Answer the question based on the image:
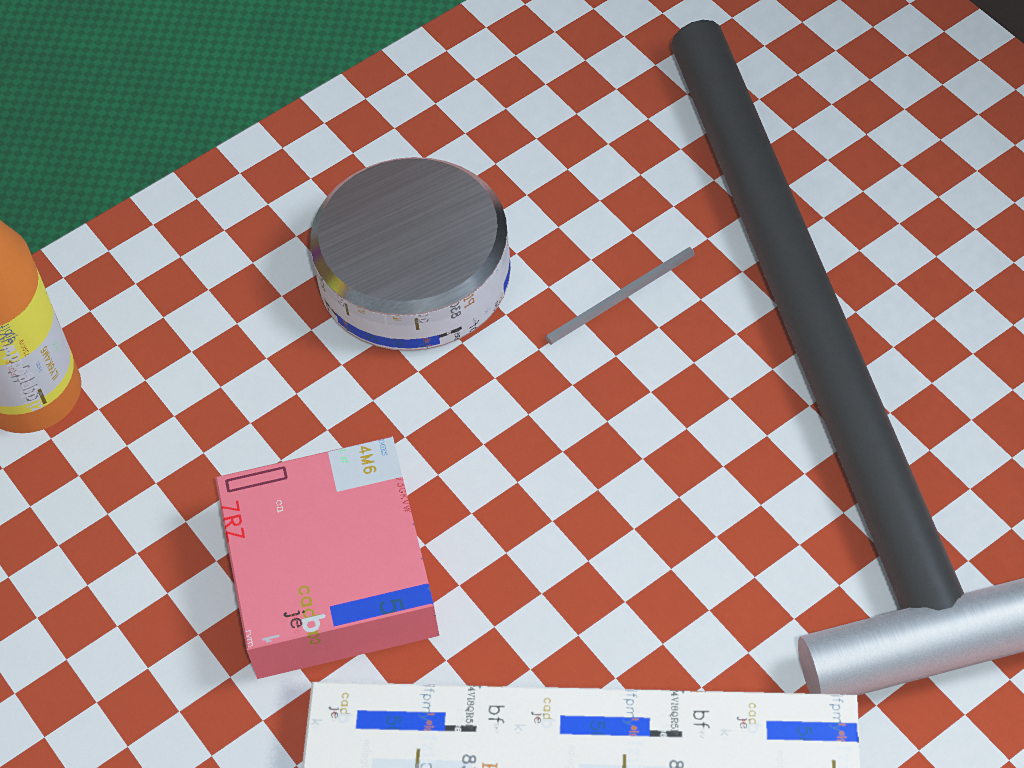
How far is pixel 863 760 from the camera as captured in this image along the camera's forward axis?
776mm

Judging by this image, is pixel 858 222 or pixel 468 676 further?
pixel 858 222

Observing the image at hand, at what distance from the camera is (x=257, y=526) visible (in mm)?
815

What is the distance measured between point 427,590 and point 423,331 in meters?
0.13

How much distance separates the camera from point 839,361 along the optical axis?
2.774 feet

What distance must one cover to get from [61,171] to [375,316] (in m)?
1.34

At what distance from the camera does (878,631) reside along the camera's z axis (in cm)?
77.6

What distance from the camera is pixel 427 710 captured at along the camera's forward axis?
22.99 inches

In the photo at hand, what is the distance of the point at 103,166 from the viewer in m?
2.13

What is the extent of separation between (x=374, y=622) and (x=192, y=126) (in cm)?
143.7

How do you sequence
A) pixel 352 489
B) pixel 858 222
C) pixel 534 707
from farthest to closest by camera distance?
pixel 858 222 > pixel 352 489 > pixel 534 707

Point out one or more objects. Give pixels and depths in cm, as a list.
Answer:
- can (411, 253): 87.6 cm

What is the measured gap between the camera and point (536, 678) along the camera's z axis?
2.632 ft

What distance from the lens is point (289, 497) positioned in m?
0.82

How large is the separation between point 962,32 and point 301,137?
315 mm

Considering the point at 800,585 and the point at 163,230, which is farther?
the point at 163,230

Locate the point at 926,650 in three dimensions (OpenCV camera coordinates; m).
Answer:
(0.155, 0.100, 0.774)

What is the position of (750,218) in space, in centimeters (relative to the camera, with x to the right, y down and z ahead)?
(10.4, -7.2, 89.6)
